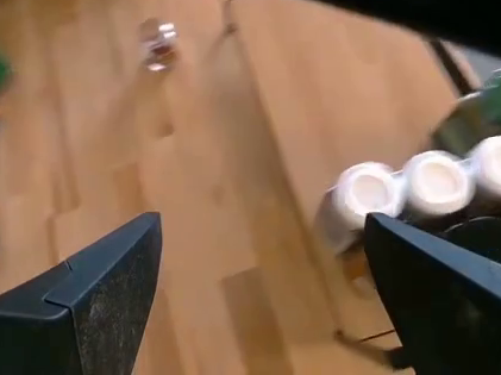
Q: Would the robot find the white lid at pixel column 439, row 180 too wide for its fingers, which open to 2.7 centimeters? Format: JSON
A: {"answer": true}
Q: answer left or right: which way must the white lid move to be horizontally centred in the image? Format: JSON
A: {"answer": "left"}
